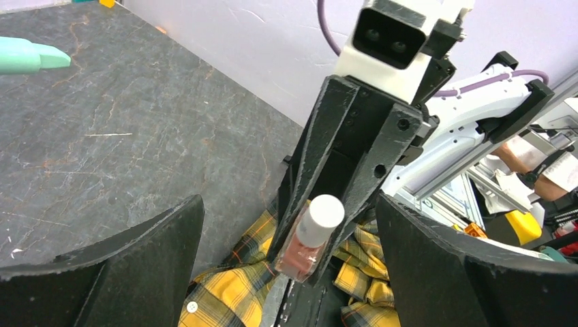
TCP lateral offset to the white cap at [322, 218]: 1.4 centimetres right
